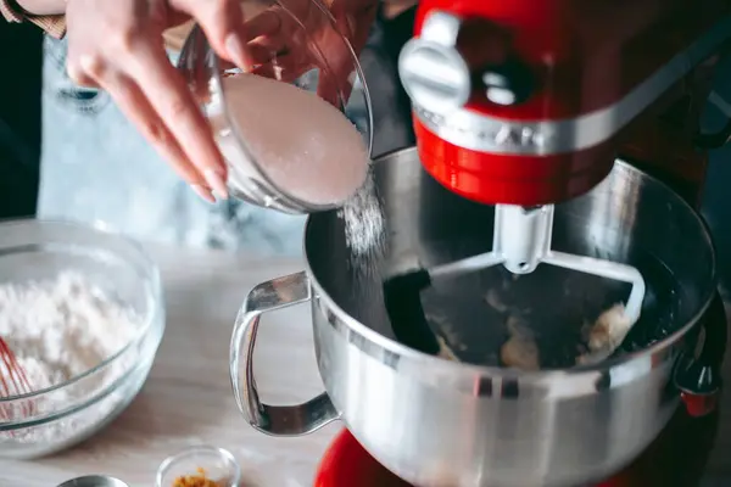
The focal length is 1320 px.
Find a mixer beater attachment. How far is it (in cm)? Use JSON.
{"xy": [520, 261], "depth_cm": 67.0}
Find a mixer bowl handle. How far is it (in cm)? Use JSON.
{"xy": [245, 353], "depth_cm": 69.9}
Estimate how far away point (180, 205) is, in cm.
102.8
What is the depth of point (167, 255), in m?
0.94
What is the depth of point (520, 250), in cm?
66.3
